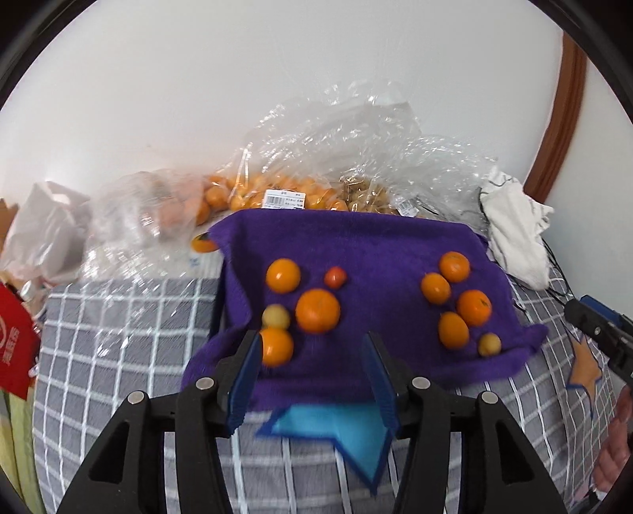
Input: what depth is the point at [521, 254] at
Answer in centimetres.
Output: 26.9 cm.
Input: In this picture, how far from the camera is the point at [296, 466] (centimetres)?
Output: Depth: 14.6 cm.
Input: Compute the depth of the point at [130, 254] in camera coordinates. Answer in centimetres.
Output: Looks like 23.1 cm.
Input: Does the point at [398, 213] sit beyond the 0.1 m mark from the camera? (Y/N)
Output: Y
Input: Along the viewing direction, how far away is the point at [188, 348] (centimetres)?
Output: About 19.8 cm from the camera.
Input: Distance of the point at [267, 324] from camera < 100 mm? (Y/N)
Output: N
